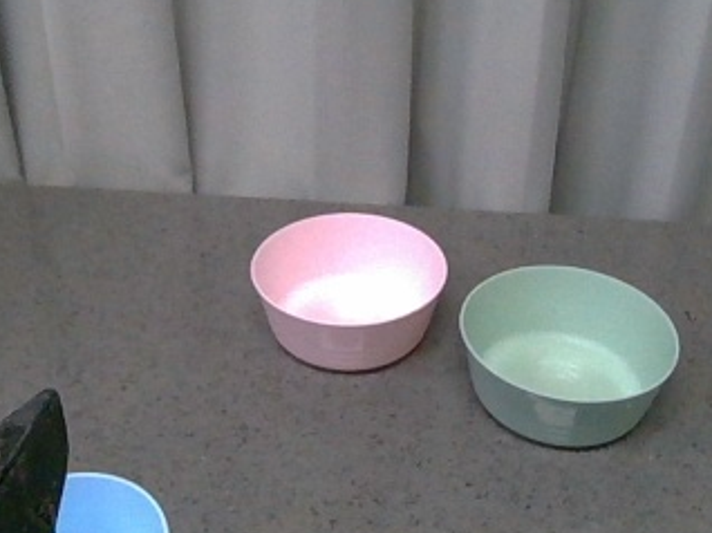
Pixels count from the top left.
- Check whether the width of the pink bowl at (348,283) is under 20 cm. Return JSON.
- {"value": true}
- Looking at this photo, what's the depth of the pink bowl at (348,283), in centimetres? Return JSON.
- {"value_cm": 59.6}
